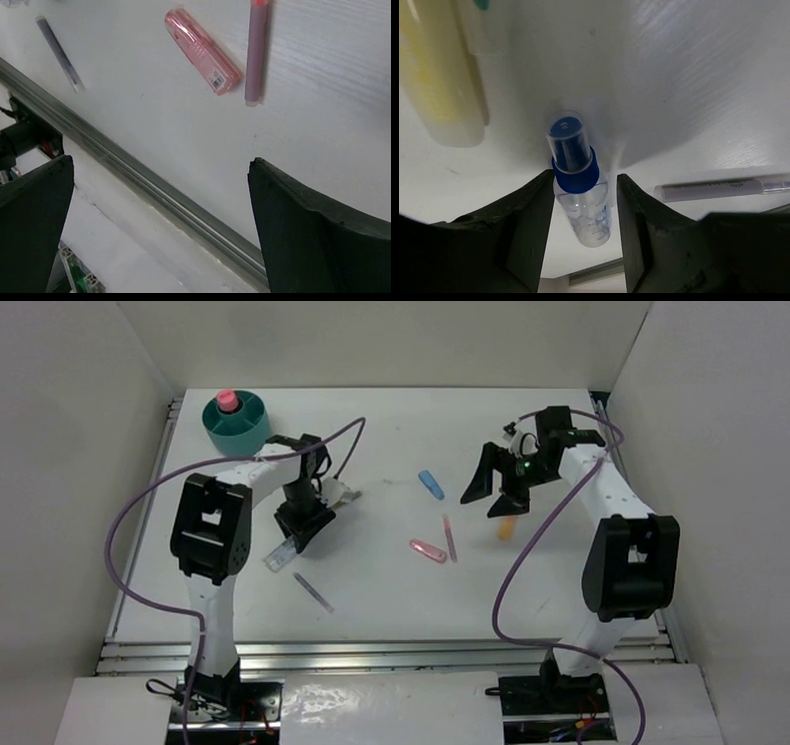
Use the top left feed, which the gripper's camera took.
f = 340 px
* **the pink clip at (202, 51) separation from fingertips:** 15 cm
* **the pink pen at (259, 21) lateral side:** right
